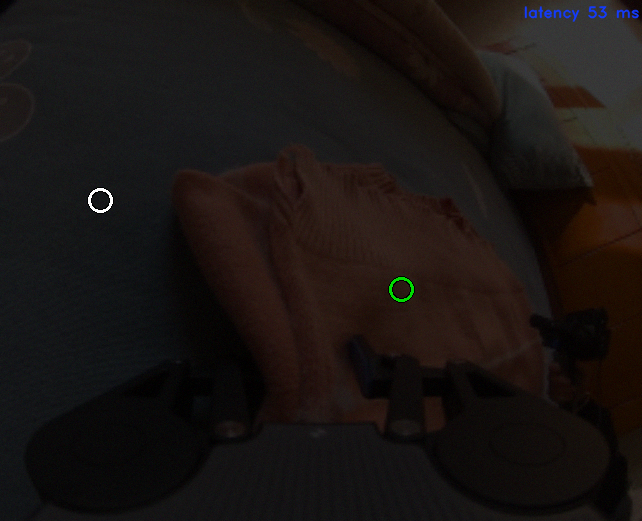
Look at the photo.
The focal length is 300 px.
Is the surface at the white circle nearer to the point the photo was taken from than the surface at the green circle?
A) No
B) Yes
B)
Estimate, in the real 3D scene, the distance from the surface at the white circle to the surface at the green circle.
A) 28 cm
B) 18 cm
B)
